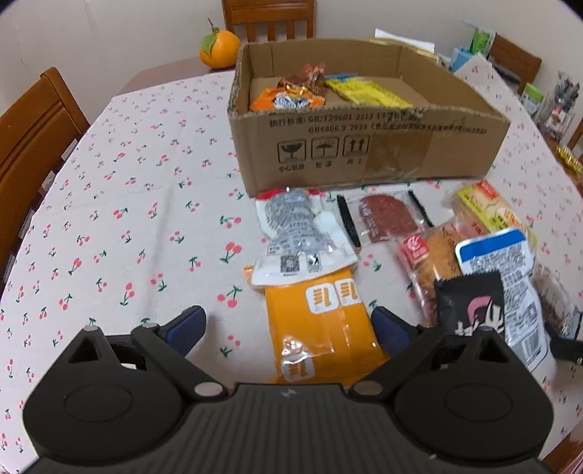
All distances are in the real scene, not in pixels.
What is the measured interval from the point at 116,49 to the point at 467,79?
1372 mm

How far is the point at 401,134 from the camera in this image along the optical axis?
18.0 cm

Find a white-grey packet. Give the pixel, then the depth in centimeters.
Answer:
(299, 233), 17.3 centimeters

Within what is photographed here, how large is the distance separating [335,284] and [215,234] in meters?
0.101

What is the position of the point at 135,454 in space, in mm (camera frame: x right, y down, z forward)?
(-30, 40, 34)

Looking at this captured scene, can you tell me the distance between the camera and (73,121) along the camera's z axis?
341 millimetres

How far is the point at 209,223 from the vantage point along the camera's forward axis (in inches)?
8.12

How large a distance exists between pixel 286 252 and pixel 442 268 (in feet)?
0.335

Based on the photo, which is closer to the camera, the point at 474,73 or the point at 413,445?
the point at 413,445

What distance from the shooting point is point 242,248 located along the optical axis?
0.632ft

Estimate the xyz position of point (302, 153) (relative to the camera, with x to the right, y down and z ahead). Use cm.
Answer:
(1.0, -6.6, 18.7)

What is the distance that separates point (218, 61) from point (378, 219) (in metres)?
0.413

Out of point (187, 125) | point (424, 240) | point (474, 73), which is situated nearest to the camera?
point (424, 240)

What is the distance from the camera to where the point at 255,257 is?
0.615 ft

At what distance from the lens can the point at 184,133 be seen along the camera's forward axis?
283 millimetres

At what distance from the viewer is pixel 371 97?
10.38 inches

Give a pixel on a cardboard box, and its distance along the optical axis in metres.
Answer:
(383, 145), 0.188 metres

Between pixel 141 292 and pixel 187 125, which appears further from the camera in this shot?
pixel 187 125

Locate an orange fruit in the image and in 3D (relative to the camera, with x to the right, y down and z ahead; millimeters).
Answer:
(218, 50), at (-123, -340, 375)

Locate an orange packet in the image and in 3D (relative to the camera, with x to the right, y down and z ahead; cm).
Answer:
[321,328], at (1.7, 4.2, 13.3)

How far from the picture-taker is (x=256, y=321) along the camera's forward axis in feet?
0.530
